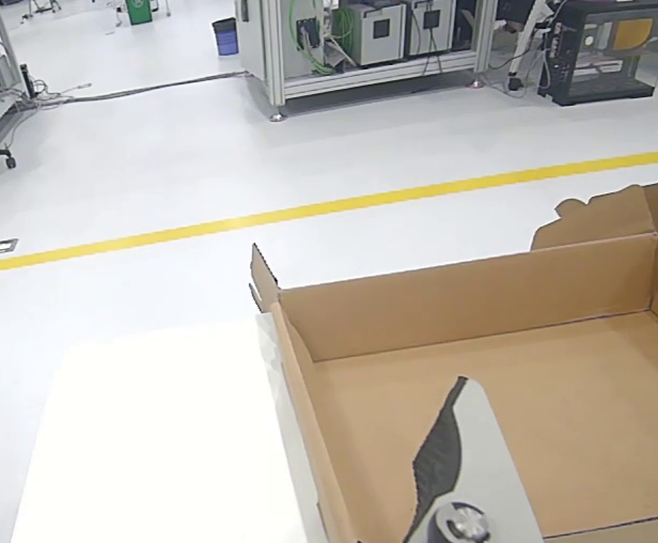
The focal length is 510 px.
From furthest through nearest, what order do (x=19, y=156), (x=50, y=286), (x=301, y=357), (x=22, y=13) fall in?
(x=22, y=13) > (x=19, y=156) > (x=50, y=286) > (x=301, y=357)

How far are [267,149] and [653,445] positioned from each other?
2.61 metres

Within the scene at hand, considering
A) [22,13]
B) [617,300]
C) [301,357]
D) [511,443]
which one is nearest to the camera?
[511,443]

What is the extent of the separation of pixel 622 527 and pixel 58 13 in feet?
24.98

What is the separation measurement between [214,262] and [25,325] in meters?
0.73

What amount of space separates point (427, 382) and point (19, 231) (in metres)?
2.34

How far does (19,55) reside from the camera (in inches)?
198.36

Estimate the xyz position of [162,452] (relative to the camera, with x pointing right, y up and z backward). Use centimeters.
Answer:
(-12.1, -13.5, -35.8)

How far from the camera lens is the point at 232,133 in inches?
119.32

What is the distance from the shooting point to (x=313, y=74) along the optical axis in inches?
130.74

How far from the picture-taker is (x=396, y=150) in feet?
8.84

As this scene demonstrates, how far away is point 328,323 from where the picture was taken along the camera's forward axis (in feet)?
1.43

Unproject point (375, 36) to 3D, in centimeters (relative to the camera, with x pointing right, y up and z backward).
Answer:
(23.6, 130.4, -322.2)

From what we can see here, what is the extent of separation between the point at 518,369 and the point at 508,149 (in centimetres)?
238.3

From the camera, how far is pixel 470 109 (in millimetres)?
3054

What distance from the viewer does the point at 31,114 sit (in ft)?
12.24

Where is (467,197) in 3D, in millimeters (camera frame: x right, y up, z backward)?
(525, 282, -2286)

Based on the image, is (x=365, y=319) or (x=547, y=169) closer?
(x=365, y=319)

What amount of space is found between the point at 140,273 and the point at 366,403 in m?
1.63

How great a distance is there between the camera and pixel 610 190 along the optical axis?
2301 mm

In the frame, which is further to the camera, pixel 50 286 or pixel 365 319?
pixel 50 286

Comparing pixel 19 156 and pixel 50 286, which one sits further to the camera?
pixel 19 156

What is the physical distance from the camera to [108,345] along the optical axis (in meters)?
0.46
